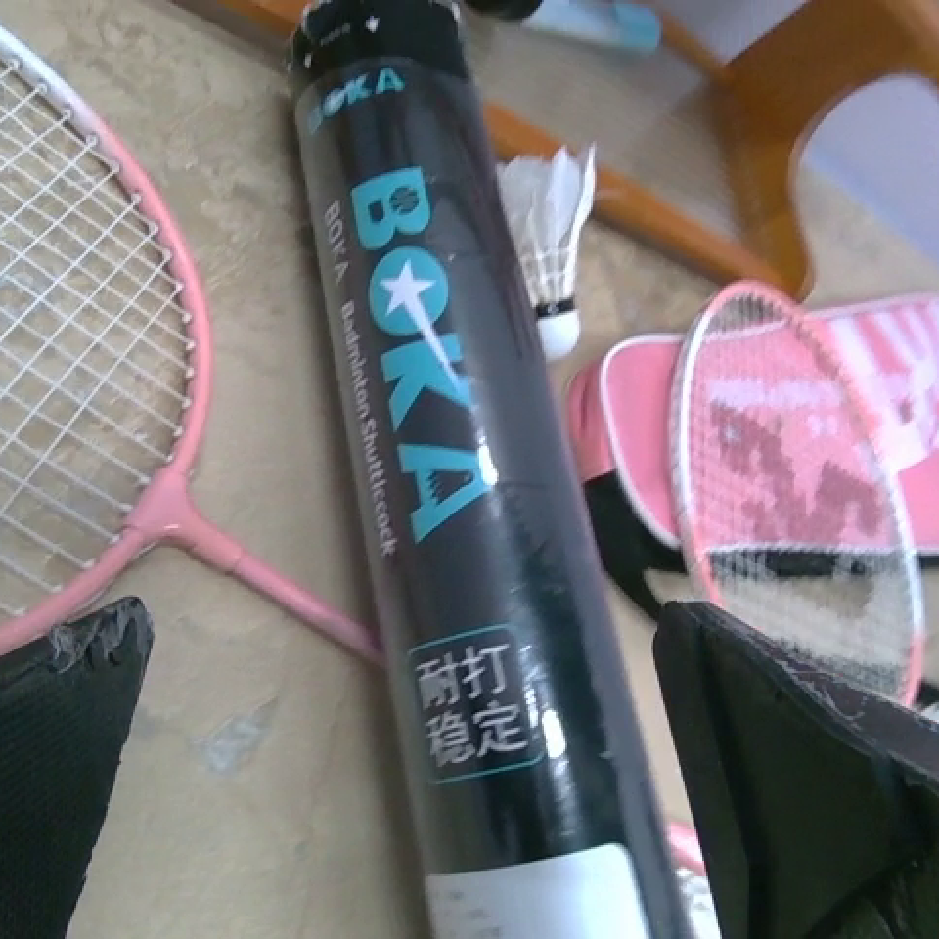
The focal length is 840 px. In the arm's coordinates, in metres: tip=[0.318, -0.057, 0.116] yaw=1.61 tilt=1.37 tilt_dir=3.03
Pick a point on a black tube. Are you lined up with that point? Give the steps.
Black tube: at (535, 816)
Going straight down, the gripper lands at: (185, 719)
Offset right in the picture ≈ 0.063 m
Offset up in the picture ≈ -0.024 m
Picture right, in the arm's axes = (cos(yaw), sin(yaw)) = (cos(1.61), sin(1.61)) = (-0.039, 0.999)
Picture up, in the arm's axes = (-sin(yaw), cos(yaw)) = (-0.999, -0.039)
Move = offset right · picture right + offset up · picture up = 0.063 · (-0.039, 0.999) + (-0.024) · (-0.999, -0.039) = (0.022, 0.064) m
New position = tip + move = (0.318, -0.057) + (0.022, 0.064) = (0.340, 0.007) m
Length of the move = √(0.022² + 0.064²) = 0.068 m
Lined up (within 0.02 m)? 0.068 ≥ 0.02, so no
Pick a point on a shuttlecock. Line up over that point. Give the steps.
Shuttlecock: at (546, 186)
Going straight down, the gripper lands at: (185, 719)
Offset right in the picture ≈ 0.089 m
Offset up in the picture ≈ 0.208 m
Picture right, in the arm's axes = (cos(yaw), sin(yaw)) = (cos(1.61), sin(1.61)) = (-0.039, 0.999)
Picture up, in the arm's axes = (-sin(yaw), cos(yaw)) = (-0.999, -0.039)
Move = offset right · picture right + offset up · picture up = 0.089 · (-0.039, 0.999) + 0.208 · (-0.999, -0.039) = (-0.211, 0.081) m
New position = tip + move = (0.318, -0.057) + (-0.211, 0.081) = (0.107, 0.024) m
Length of the move = √((-0.211)² + 0.081²) = 0.226 m
Lined up to begin with (within 0.02 m)? 0.226 ≥ 0.02, so no
